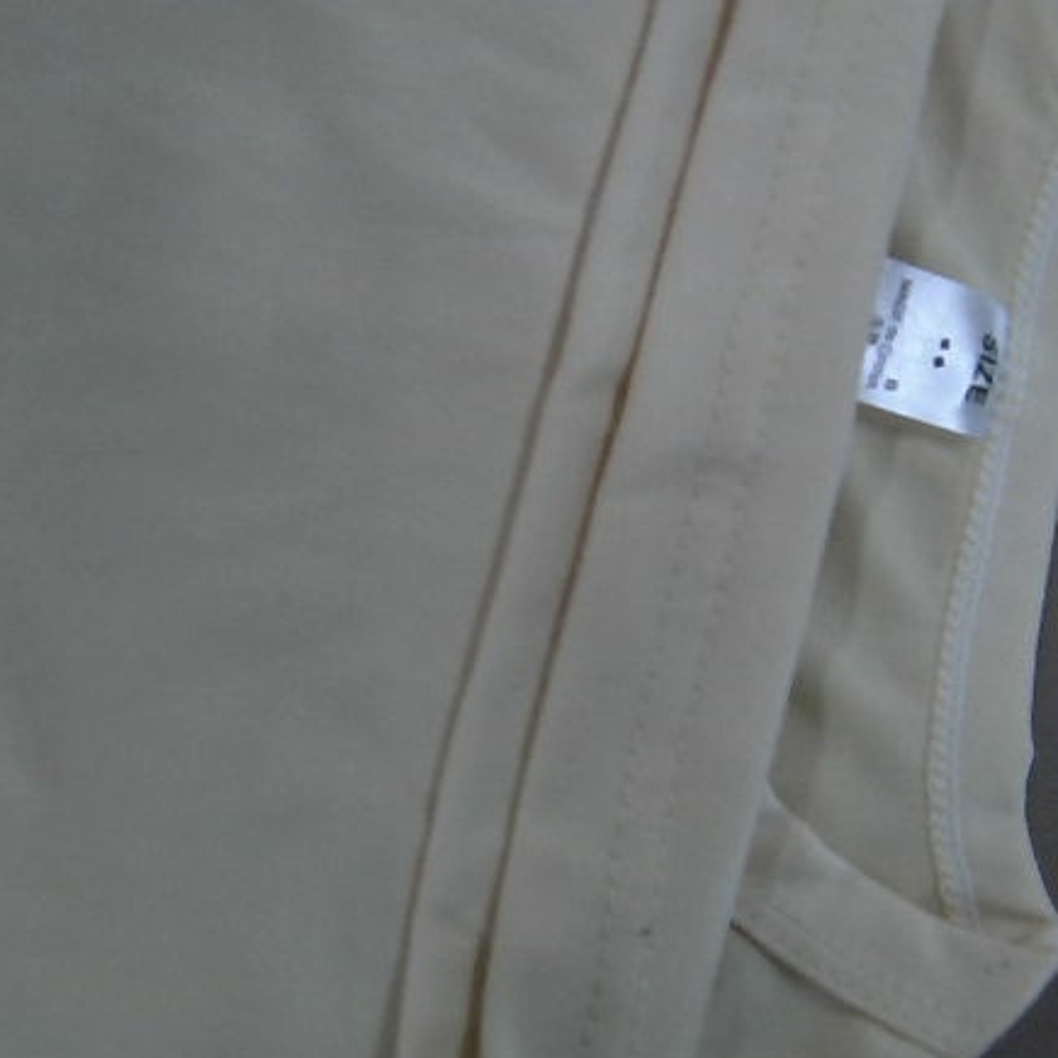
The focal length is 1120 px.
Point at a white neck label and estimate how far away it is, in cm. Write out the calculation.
Location: (937, 334)
Endpoints: (918, 418), (952, 281)
Apparent size = √((952 − 918)² + (418 − 281)²) = 141 px
Actual size ≈ 2.1 cm
Depth = focal length × actual size / apparent size = 1120 × 2.1 / 141 = 16.7 cm
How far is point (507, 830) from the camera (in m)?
0.155
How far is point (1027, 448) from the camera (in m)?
0.169
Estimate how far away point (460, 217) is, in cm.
15.0
